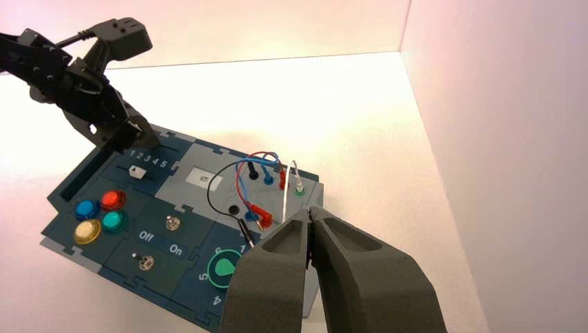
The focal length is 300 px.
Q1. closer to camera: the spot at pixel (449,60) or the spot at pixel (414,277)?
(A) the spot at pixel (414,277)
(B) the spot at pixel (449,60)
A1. (A) the spot at pixel (414,277)

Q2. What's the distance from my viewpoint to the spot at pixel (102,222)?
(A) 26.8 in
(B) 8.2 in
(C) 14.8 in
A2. (C) 14.8 in

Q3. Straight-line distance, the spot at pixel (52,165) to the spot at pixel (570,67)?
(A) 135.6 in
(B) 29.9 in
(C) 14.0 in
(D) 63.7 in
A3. (B) 29.9 in

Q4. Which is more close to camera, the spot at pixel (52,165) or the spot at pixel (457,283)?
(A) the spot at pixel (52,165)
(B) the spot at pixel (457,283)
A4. (B) the spot at pixel (457,283)

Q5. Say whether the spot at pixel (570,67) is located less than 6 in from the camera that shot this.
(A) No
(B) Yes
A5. (A) No

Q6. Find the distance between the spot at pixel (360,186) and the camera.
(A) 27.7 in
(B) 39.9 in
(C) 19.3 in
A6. (C) 19.3 in

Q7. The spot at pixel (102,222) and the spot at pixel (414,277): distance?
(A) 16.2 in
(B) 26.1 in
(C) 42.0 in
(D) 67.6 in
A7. (A) 16.2 in

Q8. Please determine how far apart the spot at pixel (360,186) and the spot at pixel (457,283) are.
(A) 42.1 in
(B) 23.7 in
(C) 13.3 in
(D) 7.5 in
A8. (D) 7.5 in

